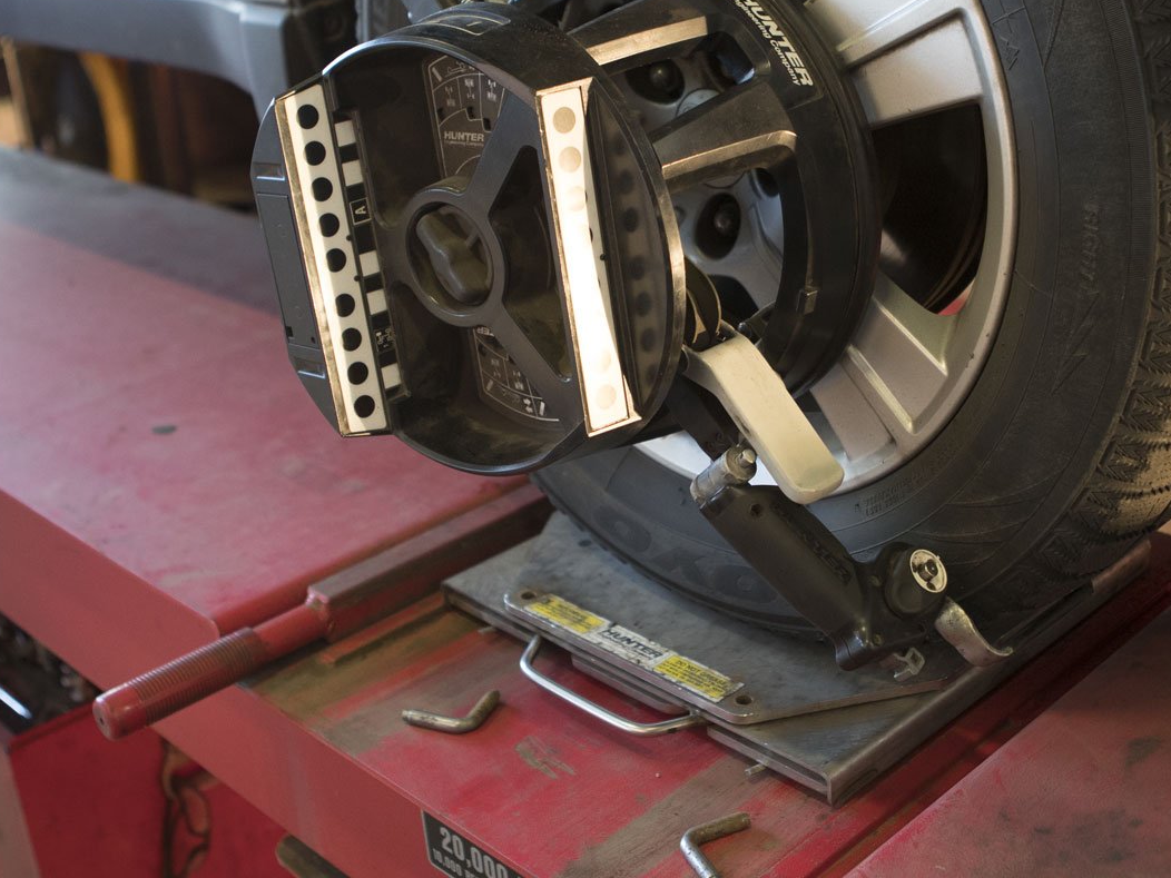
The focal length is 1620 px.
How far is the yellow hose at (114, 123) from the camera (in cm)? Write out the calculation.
Edge pixels: (97, 53), (133, 182)
Actual size ≈ 40.3 cm
Size in pixels = √((133 - 97)² + (182 - 53)²) = 134 px
Distance = focal length · actual size / size in pixels = 1620 · 40.3 / 134 = 487.2 cm
